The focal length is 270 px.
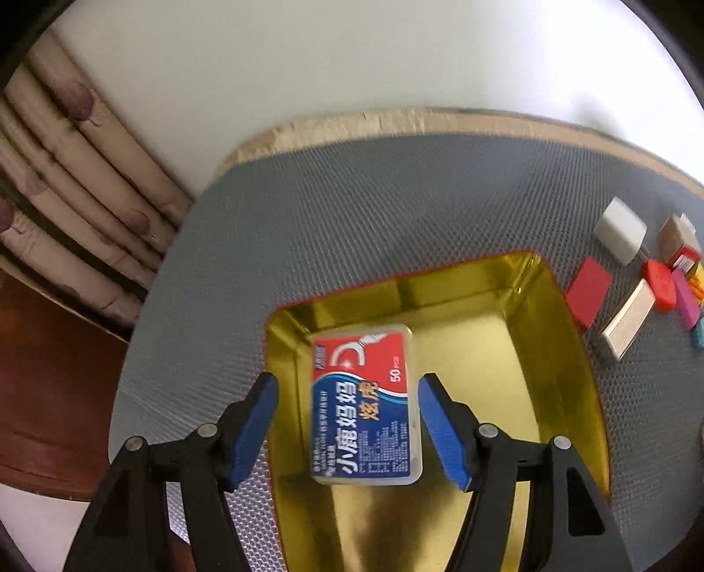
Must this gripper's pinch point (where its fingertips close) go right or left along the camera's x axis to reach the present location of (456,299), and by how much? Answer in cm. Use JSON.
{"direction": "right", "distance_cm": 7.0}

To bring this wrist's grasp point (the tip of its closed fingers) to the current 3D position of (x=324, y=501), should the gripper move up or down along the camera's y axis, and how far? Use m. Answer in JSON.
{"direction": "down", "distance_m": 0.095}

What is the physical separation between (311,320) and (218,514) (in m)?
0.13

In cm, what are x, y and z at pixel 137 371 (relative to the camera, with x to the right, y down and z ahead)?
(-25.2, 8.3, 24.2)

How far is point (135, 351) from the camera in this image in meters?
0.26

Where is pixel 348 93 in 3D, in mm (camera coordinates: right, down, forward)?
(-1, -313, 320)

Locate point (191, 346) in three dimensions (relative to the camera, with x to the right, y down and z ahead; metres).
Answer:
(-0.155, 0.044, 0.232)

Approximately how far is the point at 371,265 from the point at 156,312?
0.26m

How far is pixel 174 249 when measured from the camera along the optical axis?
1.042 feet

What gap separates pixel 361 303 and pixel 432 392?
8.1 cm

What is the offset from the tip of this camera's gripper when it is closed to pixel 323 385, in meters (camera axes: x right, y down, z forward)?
(-0.014, 0.012, 0.015)

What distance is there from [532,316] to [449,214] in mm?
114

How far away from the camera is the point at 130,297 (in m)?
0.50

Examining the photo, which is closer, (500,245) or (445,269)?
(445,269)

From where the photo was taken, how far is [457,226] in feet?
0.68

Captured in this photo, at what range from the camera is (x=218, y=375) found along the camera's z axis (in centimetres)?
20.8

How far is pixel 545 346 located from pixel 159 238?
2.446 ft

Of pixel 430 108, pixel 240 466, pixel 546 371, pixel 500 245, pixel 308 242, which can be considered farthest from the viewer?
pixel 430 108

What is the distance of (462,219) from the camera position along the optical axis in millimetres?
208

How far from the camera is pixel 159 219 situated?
0.54 meters

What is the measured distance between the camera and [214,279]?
26.2cm

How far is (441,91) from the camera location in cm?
28.5

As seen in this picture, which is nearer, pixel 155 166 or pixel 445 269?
pixel 445 269

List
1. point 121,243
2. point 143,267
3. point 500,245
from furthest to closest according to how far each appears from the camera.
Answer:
point 143,267 → point 121,243 → point 500,245

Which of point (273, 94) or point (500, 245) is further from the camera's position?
point (273, 94)

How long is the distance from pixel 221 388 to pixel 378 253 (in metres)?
0.17

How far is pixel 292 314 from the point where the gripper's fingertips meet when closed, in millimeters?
55
